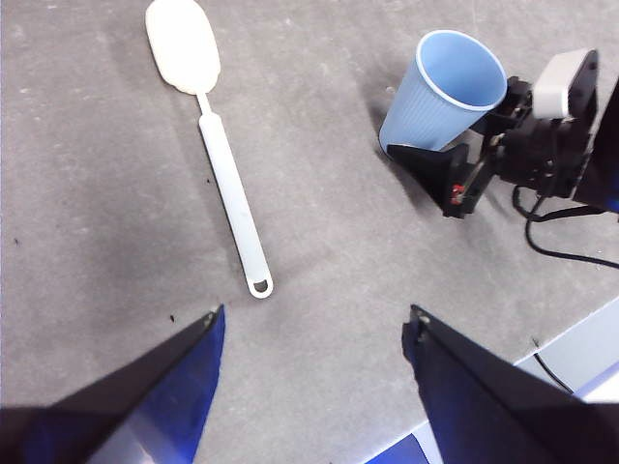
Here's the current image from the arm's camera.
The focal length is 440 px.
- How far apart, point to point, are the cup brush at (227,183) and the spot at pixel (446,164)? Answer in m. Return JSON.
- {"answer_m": 0.19}
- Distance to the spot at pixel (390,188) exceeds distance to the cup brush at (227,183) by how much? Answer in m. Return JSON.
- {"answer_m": 0.06}
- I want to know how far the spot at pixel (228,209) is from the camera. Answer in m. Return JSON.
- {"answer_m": 0.36}
